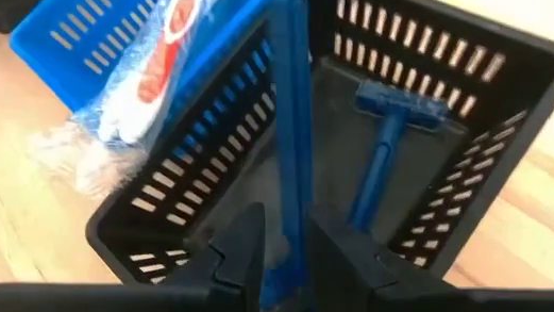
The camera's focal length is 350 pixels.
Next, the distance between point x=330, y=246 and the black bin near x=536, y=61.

~102 mm

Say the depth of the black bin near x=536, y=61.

~124 mm

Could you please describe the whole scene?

A black plastic basket with slotted sides sits on a light wooden surface, with blue tool-like objects in and above it. Dark gripper fingers reach in from the bottom edge and appear to be holding one of the blue objects. To the left are a bright blue slotted basket and a red and white item in clear plastic wrapping.

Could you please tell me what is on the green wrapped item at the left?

The wrapped item at the left is actually red and white, not green, and it is covered in clear plastic.

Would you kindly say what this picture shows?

It shows a dark gripper over a black slotted basket with blue T-shaped and long blue objects, beside a blue basket and a plastic-wrapped item on a wooden surface.

